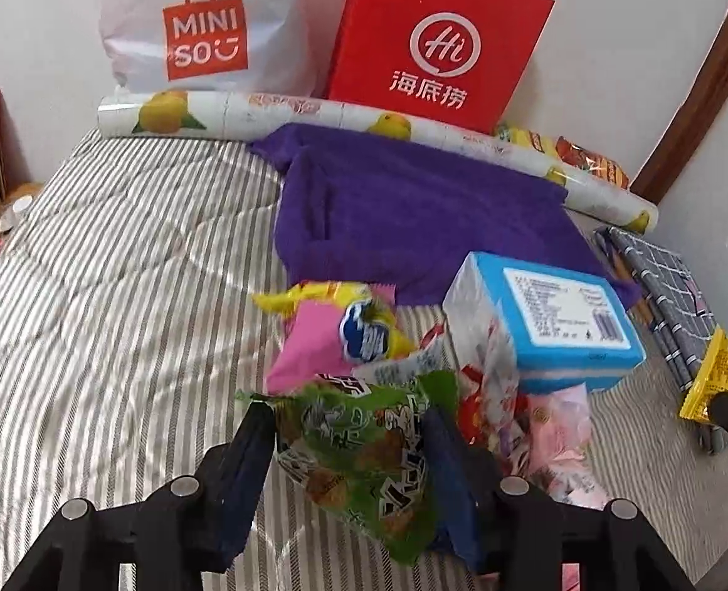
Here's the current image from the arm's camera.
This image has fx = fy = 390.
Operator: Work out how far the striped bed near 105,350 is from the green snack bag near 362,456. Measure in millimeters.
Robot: 188
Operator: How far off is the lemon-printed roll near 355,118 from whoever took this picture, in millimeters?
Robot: 390
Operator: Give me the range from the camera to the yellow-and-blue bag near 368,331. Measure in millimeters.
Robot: 188
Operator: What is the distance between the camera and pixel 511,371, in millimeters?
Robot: 169
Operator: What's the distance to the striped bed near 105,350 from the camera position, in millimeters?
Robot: 199
